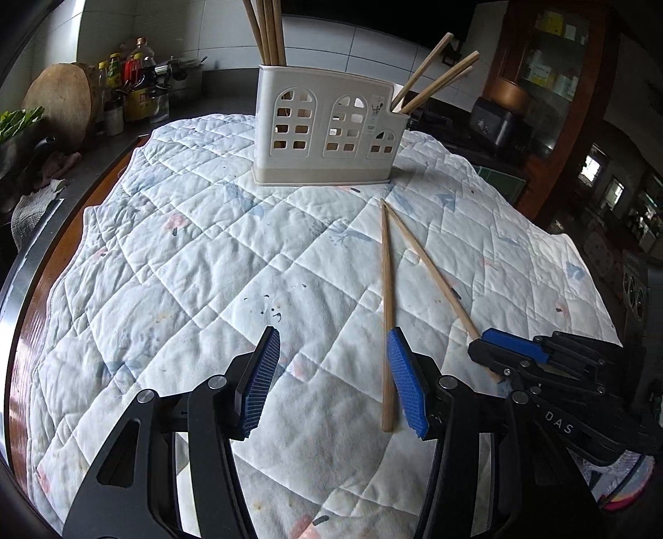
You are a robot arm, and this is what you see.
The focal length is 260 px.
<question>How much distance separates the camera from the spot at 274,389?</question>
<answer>The camera is 0.136 m from the spot at 274,389.</answer>
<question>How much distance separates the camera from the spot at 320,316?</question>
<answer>The camera is 0.178 m from the spot at 320,316.</answer>
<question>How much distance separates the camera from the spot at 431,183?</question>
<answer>The camera is 0.394 m from the spot at 431,183.</answer>
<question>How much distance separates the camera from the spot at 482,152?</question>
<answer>The camera is 0.855 m from the spot at 482,152.</answer>
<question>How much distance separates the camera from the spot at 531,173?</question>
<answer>The camera is 0.933 m from the spot at 531,173.</answer>
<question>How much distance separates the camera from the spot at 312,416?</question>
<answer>The camera is 0.129 m from the spot at 312,416.</answer>
